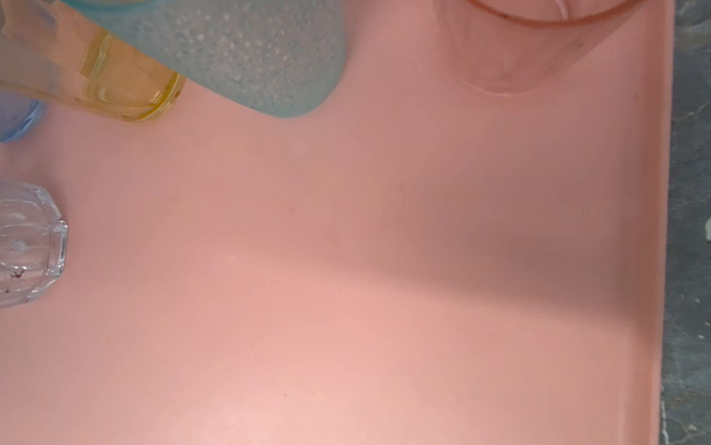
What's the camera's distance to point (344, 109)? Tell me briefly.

20.3 centimeters.

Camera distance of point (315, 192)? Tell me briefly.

20.3 centimeters, roughly.

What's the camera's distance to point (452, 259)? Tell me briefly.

Estimated at 19.0 centimeters.

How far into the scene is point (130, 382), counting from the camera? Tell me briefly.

Point (130, 382) sits about 21.6 centimeters away.

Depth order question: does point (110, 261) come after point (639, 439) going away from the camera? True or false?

true

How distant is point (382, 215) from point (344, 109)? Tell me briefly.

I get 5.2 centimeters.

